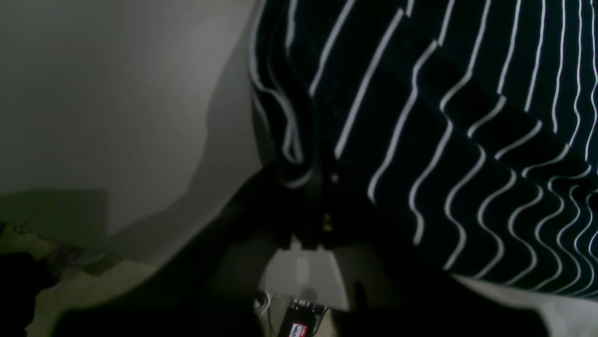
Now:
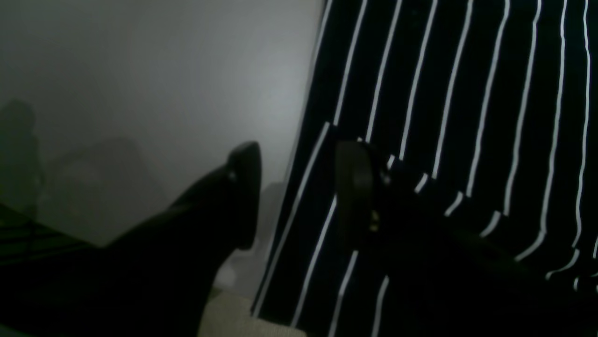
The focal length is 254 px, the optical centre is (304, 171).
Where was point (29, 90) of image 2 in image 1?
out of view
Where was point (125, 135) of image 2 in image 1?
out of view
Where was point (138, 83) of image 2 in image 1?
out of view
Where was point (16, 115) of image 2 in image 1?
out of view
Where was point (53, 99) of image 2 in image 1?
out of view
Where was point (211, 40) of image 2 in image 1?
out of view
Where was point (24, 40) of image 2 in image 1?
out of view
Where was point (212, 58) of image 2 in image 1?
out of view
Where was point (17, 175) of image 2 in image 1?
out of view
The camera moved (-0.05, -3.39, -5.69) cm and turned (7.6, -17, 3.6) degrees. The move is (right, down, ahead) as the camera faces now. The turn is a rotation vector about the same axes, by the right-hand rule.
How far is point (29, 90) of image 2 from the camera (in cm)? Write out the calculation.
In image 1: out of view, so can't triangulate
Depth ~ 19.9 cm
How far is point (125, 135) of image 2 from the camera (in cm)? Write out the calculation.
In image 1: out of view, so can't triangulate
Depth ~ 19.5 cm
